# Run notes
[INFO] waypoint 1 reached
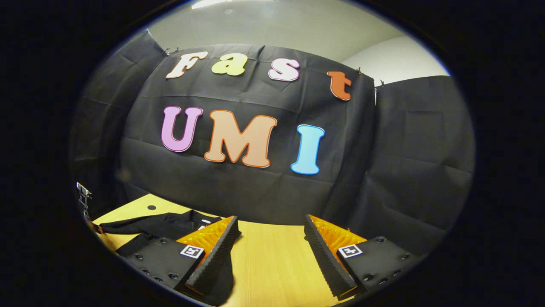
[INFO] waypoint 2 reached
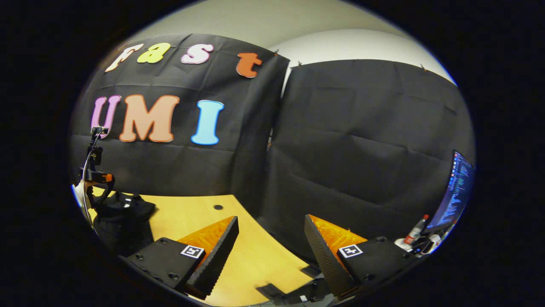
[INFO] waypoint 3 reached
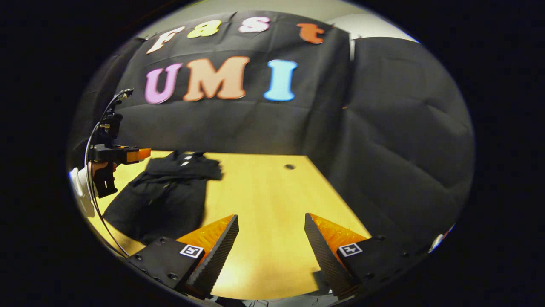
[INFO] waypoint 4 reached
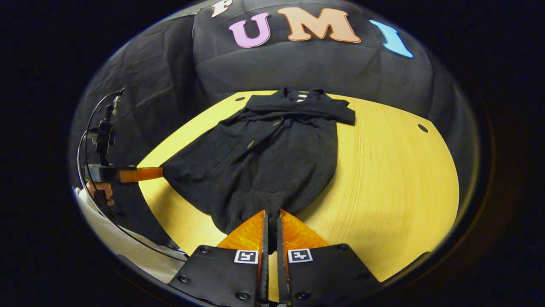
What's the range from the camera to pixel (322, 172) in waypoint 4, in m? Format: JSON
{"estimate_m": 0.238}

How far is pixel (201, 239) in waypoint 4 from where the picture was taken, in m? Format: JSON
{"estimate_m": 0.197}

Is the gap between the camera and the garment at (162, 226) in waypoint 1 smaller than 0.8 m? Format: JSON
{"estimate": true}

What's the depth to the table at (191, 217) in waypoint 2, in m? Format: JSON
{"estimate_m": 0.558}

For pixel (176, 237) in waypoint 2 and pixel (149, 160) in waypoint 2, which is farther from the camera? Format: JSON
{"estimate": "pixel (149, 160) in waypoint 2"}

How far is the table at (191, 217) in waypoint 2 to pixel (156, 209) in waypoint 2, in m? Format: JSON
{"estimate_m": 0.206}

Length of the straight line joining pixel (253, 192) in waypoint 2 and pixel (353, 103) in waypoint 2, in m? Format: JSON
{"estimate_m": 0.993}

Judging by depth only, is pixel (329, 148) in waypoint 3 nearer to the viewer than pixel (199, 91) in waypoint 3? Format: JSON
{"estimate": false}

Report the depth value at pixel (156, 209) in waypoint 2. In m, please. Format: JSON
{"estimate_m": 0.504}

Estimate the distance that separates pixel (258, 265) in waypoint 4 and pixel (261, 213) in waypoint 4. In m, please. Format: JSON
{"estimate_m": 0.082}

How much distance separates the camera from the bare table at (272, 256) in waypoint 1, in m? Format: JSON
{"estimate_m": 0.458}

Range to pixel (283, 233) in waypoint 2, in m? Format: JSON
{"estimate_m": 0.988}

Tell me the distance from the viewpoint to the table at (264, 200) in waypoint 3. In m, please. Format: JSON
{"estimate_m": 0.457}

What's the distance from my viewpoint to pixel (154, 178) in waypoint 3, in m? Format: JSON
{"estimate_m": 0.444}

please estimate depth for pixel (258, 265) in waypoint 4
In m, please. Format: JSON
{"estimate_m": 0.058}

